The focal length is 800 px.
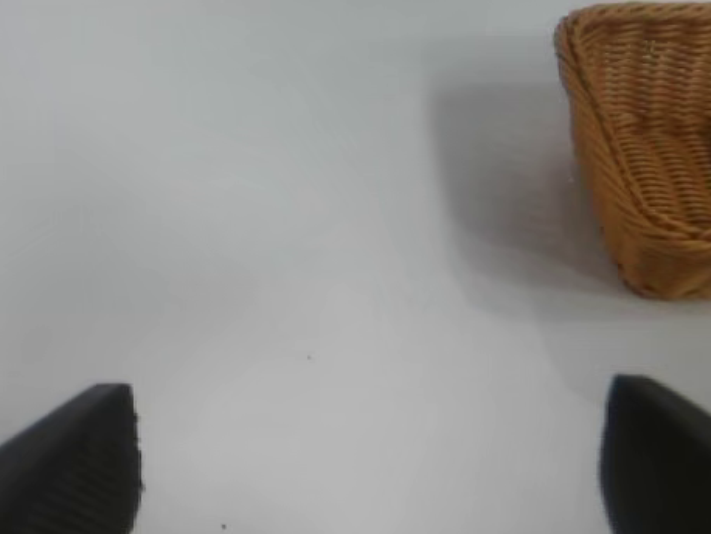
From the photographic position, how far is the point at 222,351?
420 millimetres

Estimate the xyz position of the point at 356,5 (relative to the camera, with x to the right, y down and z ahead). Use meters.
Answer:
(0.001, -0.209, 0.642)

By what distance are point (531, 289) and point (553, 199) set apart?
0.257 ft

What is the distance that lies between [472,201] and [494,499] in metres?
0.20

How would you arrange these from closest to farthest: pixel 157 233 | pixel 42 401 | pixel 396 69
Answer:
pixel 42 401
pixel 157 233
pixel 396 69

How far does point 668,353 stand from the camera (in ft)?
1.40

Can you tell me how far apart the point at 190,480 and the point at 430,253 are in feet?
0.62

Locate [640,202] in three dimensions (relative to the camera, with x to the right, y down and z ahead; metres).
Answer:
(0.140, -0.032, 0.391)

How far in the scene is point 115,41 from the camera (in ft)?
1.97

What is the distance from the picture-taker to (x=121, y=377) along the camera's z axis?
40.8 cm

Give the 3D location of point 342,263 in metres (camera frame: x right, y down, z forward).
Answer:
(-0.008, -0.002, 0.463)

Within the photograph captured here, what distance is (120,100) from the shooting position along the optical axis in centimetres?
55.5

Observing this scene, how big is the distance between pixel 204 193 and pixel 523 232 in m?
0.20

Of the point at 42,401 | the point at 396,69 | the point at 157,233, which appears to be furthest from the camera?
the point at 396,69

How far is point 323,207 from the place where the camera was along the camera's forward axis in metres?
0.49

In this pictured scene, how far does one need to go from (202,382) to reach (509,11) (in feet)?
1.33

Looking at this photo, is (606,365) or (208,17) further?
(208,17)

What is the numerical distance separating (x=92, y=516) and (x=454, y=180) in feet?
1.40

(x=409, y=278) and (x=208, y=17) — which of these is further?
(x=208, y=17)

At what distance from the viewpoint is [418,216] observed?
490mm

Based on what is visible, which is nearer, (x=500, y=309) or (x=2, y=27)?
(x=500, y=309)

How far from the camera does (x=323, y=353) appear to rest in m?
0.42

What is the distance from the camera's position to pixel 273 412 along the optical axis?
1.297 ft
